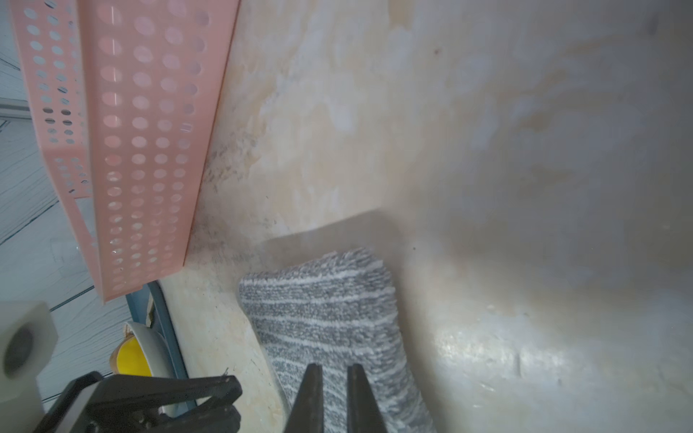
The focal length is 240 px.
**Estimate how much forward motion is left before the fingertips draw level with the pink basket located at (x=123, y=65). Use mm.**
100 millimeters from the fingertips.

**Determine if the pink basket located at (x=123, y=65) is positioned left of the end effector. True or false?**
True

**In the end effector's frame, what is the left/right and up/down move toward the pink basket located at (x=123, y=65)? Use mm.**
Move 128 millimeters left and 102 millimeters up.

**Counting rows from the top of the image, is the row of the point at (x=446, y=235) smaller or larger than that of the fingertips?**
The row number is smaller for the point at (x=446, y=235).

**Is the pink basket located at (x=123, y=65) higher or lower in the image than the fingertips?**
In the image, the pink basket located at (x=123, y=65) appears higher than the fingertips.

